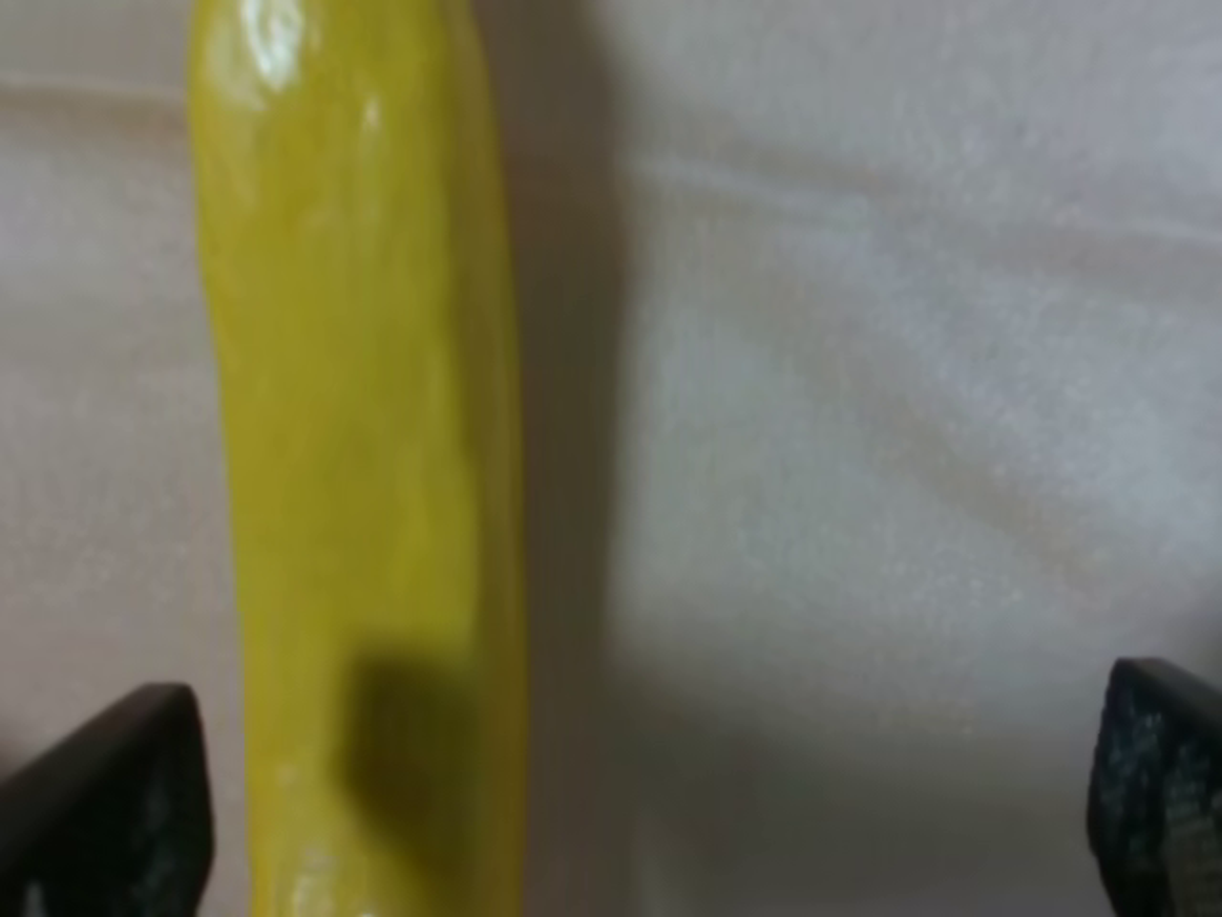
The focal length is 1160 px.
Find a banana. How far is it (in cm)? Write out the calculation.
Location: (361, 480)
Edges: (226, 469), (523, 445)
Size in the image = √((523 - 226)² + (469 - 445)²) = 298 px
Actual size ≈ 3.3 cm
Distance from the camera = focal length · actual size / size in the image = 1160 · 3.3 / 298 = 12.8 cm
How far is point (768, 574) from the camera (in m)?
0.17
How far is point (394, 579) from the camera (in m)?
0.13
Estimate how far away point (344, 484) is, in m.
0.13
